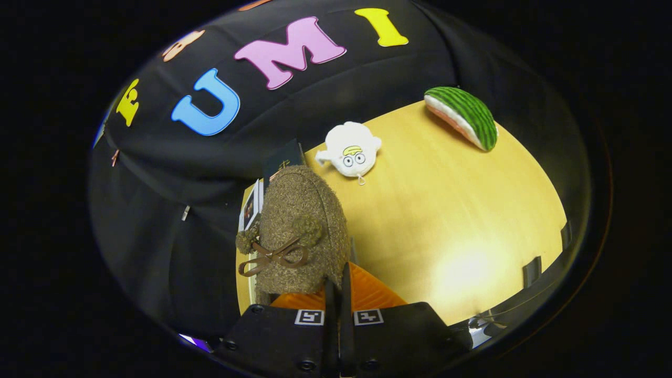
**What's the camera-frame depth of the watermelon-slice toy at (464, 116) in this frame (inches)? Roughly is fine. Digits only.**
12

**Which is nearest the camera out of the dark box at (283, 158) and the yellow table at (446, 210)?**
yellow table

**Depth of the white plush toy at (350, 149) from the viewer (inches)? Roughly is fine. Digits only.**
18

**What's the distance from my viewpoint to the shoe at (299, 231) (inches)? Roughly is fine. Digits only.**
5

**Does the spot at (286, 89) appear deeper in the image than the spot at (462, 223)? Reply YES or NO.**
YES

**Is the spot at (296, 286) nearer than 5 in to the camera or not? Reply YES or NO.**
YES

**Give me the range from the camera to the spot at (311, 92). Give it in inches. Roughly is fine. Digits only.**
22

